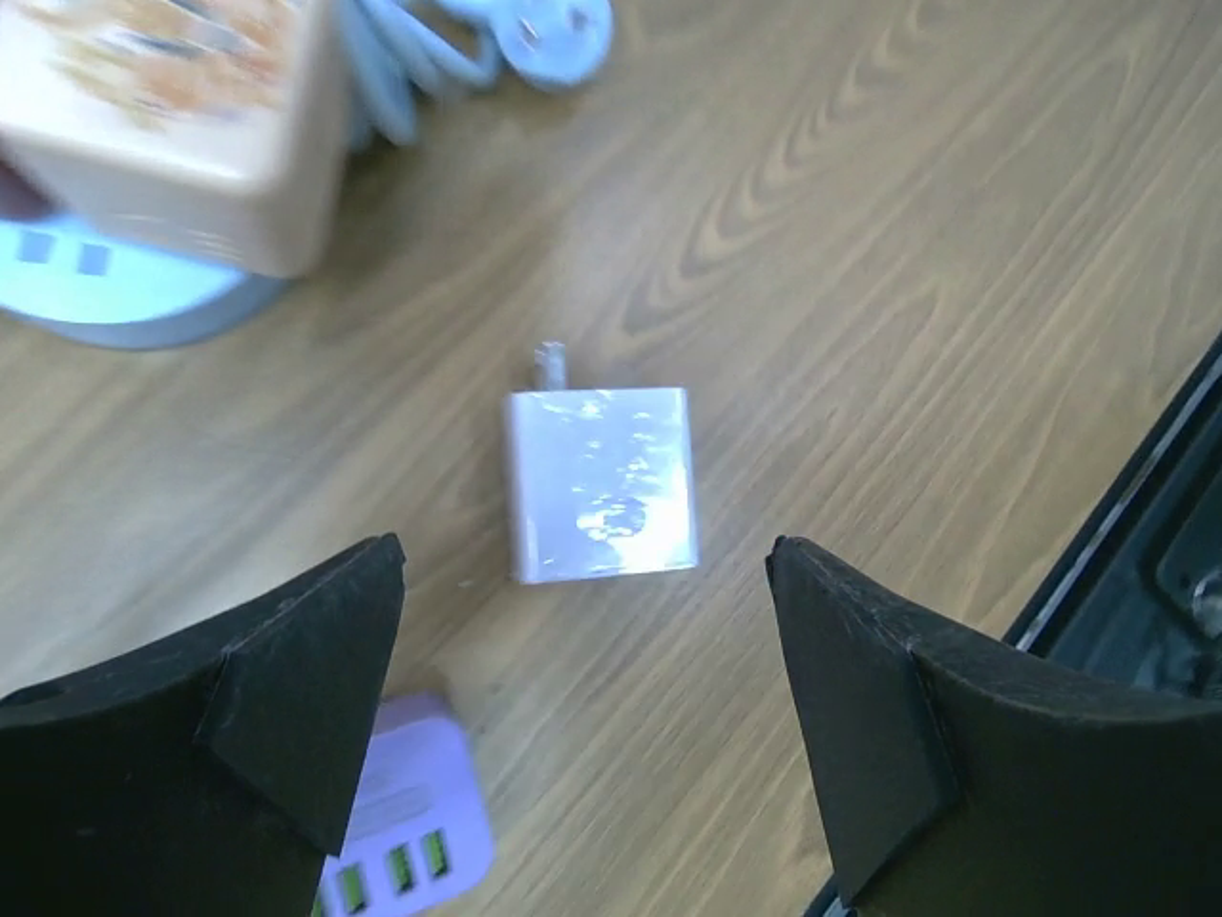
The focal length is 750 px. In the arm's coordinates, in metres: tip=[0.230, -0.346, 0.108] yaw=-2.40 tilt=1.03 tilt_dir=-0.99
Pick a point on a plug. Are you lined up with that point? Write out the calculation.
Plug: at (596, 457)
Where the gripper would land if lowered straight down: (537, 552)
Error right in the picture ≈ 0.016 m
Error up in the picture ≈ 0.028 m
Picture right, in the arm's axes = (cos(yaw), sin(yaw)) = (cos(-2.40), sin(-2.40)) = (-0.737, -0.675)
Picture up, in the arm's axes = (-sin(yaw), cos(yaw)) = (0.675, -0.737)
Move = error right × picture right + error up × picture up = 0.016 × (-0.737, -0.675) + 0.028 × (0.675, -0.737) = (0.007, -0.031) m
Goal = tip + move = (0.230, -0.346) + (0.007, -0.031) = (0.237, -0.377) m
Length of the move = √(0.007² + (-0.031)²) = 0.032 m
Lined up (within 0.02 m)? 0.032 ≥ 0.02, so no
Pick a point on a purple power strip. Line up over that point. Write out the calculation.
Purple power strip: at (417, 845)
Where the gripper would land if lowered straight down: (537, 552)
Error right in the picture ≈ -0.032 m
Error up in the picture ≈ -0.076 m
Picture right, in the arm's axes = (cos(yaw), sin(yaw)) = (cos(-2.40), sin(-2.40)) = (-0.737, -0.675)
Picture up, in the arm's axes = (-sin(yaw), cos(yaw)) = (0.675, -0.737)
Move = error right × picture right + error up × picture up = -0.032 × (-0.737, -0.675) + (-0.076) × (0.675, -0.737) = (-0.028, 0.078) m
Goal = tip + move = (0.230, -0.346) + (-0.028, 0.078) = (0.202, -0.268) m
Length of the move = √((-0.028)² + 0.078²) = 0.083 m
Lined up before moving (within 0.02 m)? 0.083 ≥ 0.02, so no
